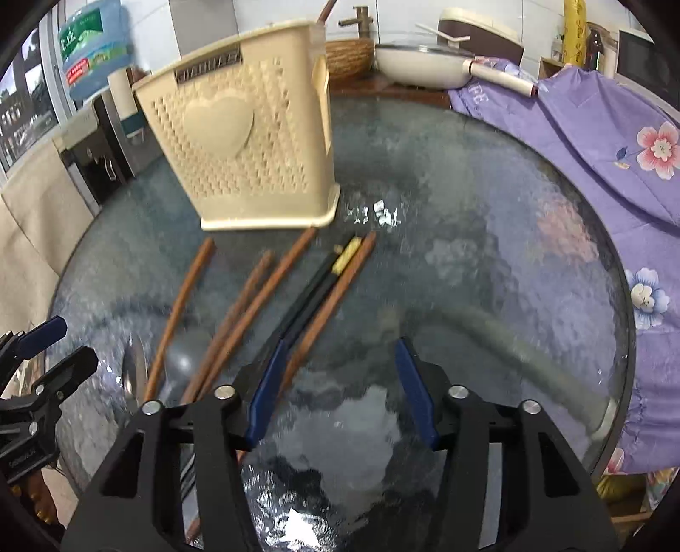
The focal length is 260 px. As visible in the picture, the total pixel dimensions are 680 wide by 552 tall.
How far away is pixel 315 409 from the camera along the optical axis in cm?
12.6

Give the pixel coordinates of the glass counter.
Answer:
[489, 238]

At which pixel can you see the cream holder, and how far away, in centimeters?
[251, 140], 15.4 centimeters

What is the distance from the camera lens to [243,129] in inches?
5.76

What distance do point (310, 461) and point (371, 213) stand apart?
0.623ft

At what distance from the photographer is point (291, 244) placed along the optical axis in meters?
0.204

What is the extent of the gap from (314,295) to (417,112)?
426 millimetres

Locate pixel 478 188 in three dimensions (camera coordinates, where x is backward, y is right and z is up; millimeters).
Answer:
(-236, 145, 89)

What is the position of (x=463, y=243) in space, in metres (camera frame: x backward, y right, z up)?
(-0.189, 0.097, 0.024)

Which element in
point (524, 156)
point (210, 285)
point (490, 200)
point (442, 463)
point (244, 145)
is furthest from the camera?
point (524, 156)

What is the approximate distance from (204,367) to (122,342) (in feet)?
0.339

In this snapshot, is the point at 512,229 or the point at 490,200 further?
the point at 490,200

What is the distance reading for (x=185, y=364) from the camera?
0.140 metres

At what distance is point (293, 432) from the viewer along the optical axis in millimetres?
118

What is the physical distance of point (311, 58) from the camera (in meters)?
0.113

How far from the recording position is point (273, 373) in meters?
0.094

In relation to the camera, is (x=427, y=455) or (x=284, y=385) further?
(x=284, y=385)

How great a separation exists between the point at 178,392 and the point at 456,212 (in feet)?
0.845

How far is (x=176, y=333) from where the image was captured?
0.158 metres
